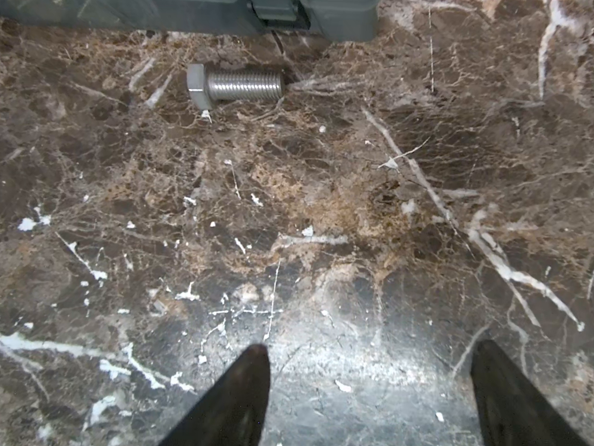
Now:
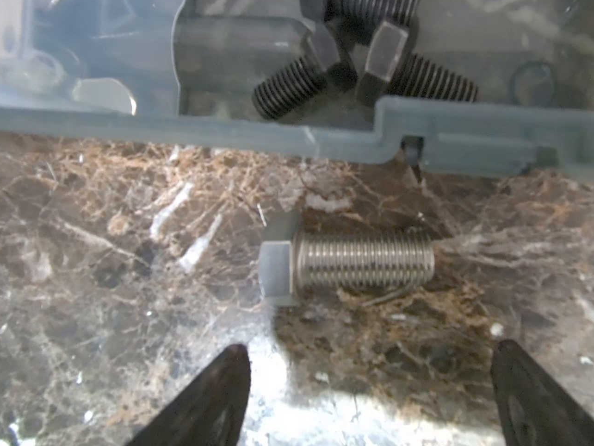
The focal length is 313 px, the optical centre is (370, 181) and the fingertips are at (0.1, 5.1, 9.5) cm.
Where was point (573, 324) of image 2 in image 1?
[361, 124]
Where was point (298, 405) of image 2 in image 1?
[214, 179]
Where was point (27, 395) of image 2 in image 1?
[46, 188]
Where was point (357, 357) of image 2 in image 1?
[247, 149]
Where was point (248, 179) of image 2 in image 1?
[187, 54]
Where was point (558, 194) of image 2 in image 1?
[353, 57]
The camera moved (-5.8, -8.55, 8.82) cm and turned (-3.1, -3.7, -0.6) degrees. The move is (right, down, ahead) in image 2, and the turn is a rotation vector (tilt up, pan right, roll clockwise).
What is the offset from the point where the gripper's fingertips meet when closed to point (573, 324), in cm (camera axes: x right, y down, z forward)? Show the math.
Same point in image 1: (361, 124)
Lens distortion: small
Without the rotation = (361, 124) rotated by (3.1, 3.7, 0.6) degrees = (382, 106)
Shift in y = 106 - 324 = -218 px
Pixels from centre = 106 - 181 = -75 px
Depth = (focal length * move down - pixels from centre * move ahead) / shift = (313 * (-8.55) - (-75) * 8.82) / (-218) = (-2676.15 - (-661.5)) / (-218) = -2014.65 / (-218) = 9.2 cm
Right of the camera ~ 6.0 cm
Down from the camera ~ 4.0 cm
From the fingertips = (right, down, depth) - fingertips = (6.0, 4.0, 9.2) - (0.1, 5.1, 9.5) = (5.9, -1.1, -0.3) cm
Is that point where the fingertips would close? no
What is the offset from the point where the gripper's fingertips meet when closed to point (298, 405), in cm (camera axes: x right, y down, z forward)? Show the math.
Same point in image 1: (214, 179)
Lens distortion: small
Without the rotation = (214, 179) rotated by (3.1, 3.7, 0.6) degrees = (238, 161)
Shift in y = 161 - 405 = -244 px
Pixels from centre = 161 - 181 = -20 px
Depth = (focal length * move down - pixels from centre * move ahead) / shift = (313 * (-8.55) - (-20) * 8.82) / (-244) = (-2676.15 - (-176.4)) / (-244) = -2499.75 / (-244) = 10.2 cm
Right of the camera ~ -2.4 cm
Down from the camera ~ 6.8 cm
From the fingertips = (right, down, depth) - fingertips = (-2.4, 6.8, 10.2) - (0.1, 5.1, 9.5) = (-2.5, 1.7, 0.7) cm
Is that point where the fingertips would close? no
